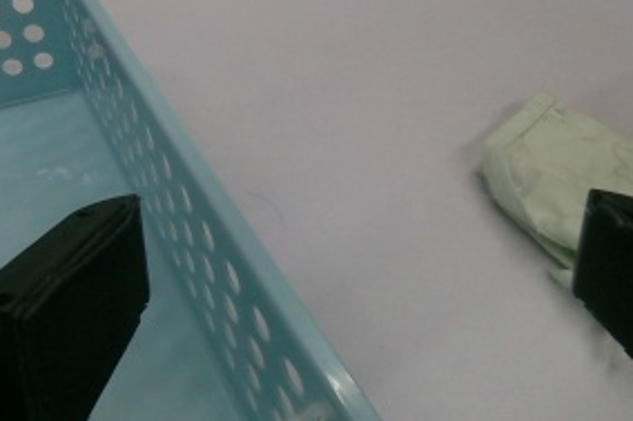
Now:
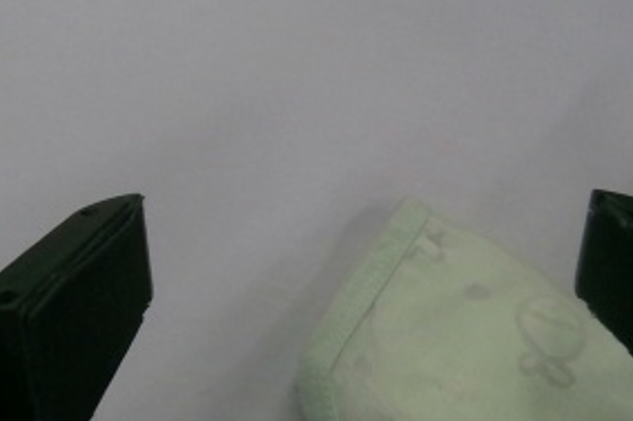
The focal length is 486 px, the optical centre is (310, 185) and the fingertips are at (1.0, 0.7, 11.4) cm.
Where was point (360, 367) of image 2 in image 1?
[520, 151]
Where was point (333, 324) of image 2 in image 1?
[502, 134]
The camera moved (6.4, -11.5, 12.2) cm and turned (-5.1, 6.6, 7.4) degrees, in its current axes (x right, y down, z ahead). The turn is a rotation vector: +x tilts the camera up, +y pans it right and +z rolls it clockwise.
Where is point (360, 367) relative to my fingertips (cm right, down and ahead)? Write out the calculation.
Same point in image 1: (520, 151)
Lens distortion: small
Without the rotation = (520, 151) rotated by (5.1, -6.6, -7.4) degrees = (450, 87)
Disparity in y = 87 - 367 = -280 px
Pixels from centre = 87 - 185 = -98 px
Depth = (focal length · move down - pixels from centre · move ahead) / disparity = (486 · (-11.5) - (-98) · 12.2) / (-280) = (-5589 - (-1195.6)) / (-280) = -4393.4 / (-280) = 15.7 cm
Right of the camera = (x - centre x) · depth / focal length = (360 - 310) · 15.7 / 486 = 1.6 cm
Down from the camera = (y - centre y) · depth / focal length = (367 - 185) · 15.7 / 486 = 5.9 cm
Offset = (right, down, depth) - fingertips = (1.6, 5.9, 15.7) - (1.0, 0.7, 11.4) = (0.6, 5.2, 4.3) cm
Between the fingers? no
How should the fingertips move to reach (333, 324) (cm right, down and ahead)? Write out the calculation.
Same point in image 1: (502, 134)
Lens distortion: small
Without the rotation = (502, 134) rotated by (5.1, -6.6, -7.4) degrees = (432, 72)
Disparity in y = 72 - 324 = -252 px
Pixels from centre = 72 - 185 = -113 px
Depth = (focal length · move down - pixels from centre · move ahead) / disparity = (486 · (-11.5) - (-113) · 12.2) / (-252) = (-5589 - (-1378.6)) / (-252) = -4210.4 / (-252) = 16.7 cm
Right of the camera = (x - centre x) · depth / focal length = (333 - 310) · 16.7 / 486 = 0.8 cm
Down from the camera = (y - centre y) · depth / focal length = (324 - 185) · 16.7 / 486 = 4.8 cm
Offset = (right, down, depth) - fingertips = (0.8, 4.8, 16.7) - (1.0, 0.7, 11.4) = (-0.2, 4.1, 5.3) cm
Between the fingers? no
